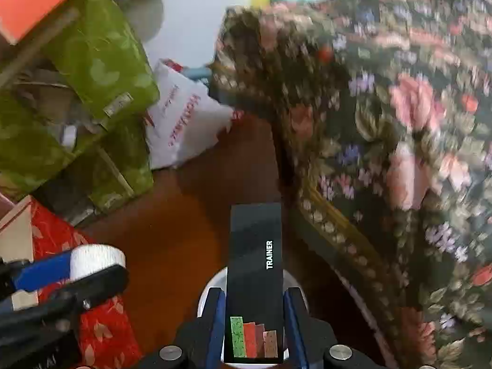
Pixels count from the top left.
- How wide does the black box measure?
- 24 millimeters
